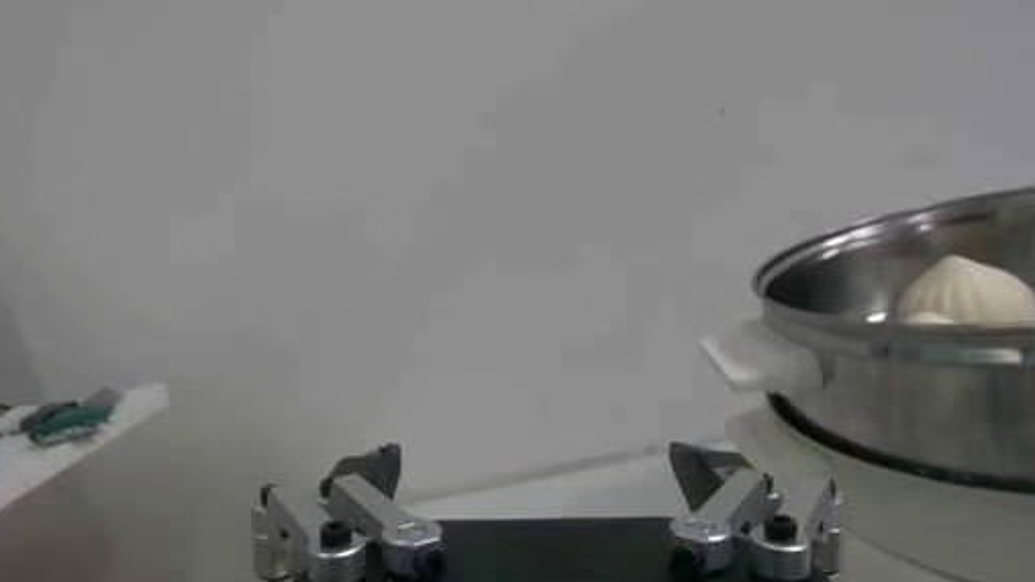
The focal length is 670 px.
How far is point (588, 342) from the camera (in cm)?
69.8
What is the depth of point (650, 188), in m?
0.66
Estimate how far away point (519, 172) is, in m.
0.67
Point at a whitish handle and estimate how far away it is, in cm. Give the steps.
Position in the image: (766, 364)
Endpoints: (724, 378), (801, 345)
Apparent span = √((801 - 724)² + (378 - 345)²) = 84 px
Real span ≈ 4.3 cm
Depth = focal length × real span / apparent span = 670 × 4.3 / 84 = 34.3 cm
